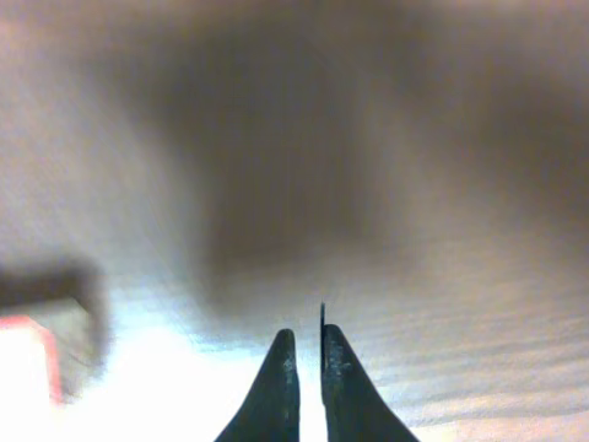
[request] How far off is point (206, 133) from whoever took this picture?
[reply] 15.4 centimetres.
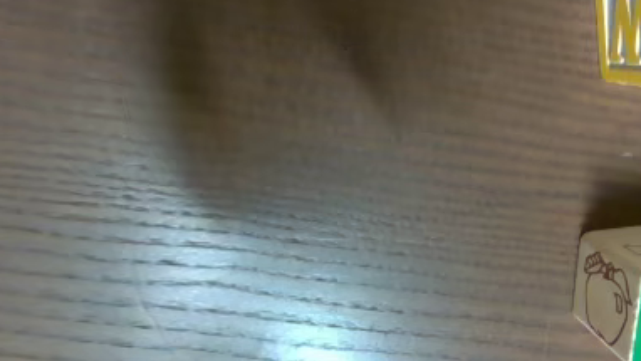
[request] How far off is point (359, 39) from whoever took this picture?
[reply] 14.1 centimetres.
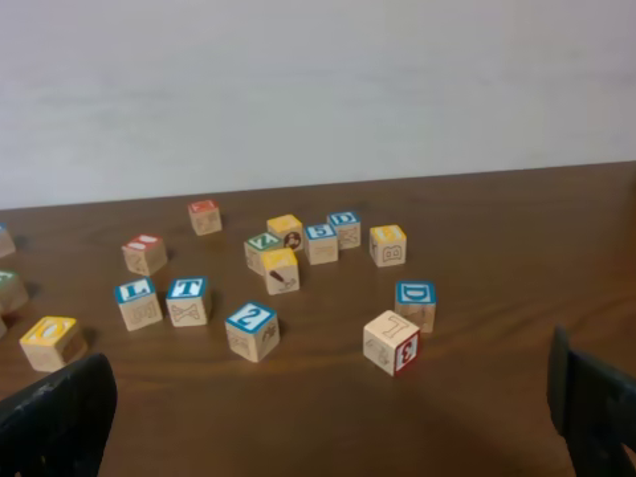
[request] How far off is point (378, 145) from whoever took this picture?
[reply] 60.8 centimetres.
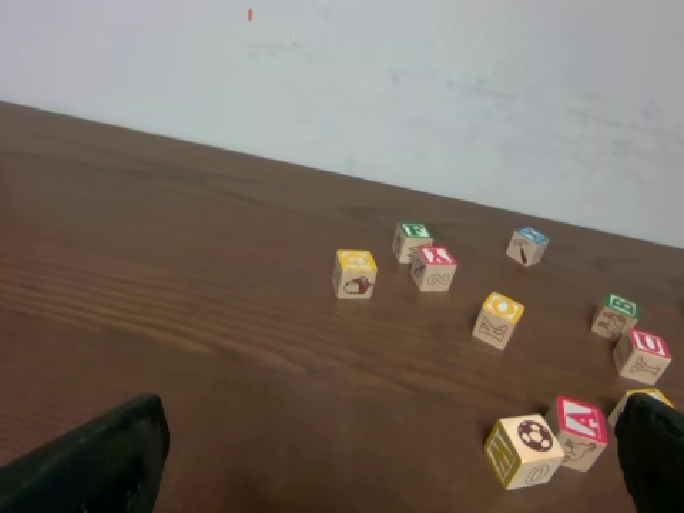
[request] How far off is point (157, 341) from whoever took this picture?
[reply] 32.5 centimetres.
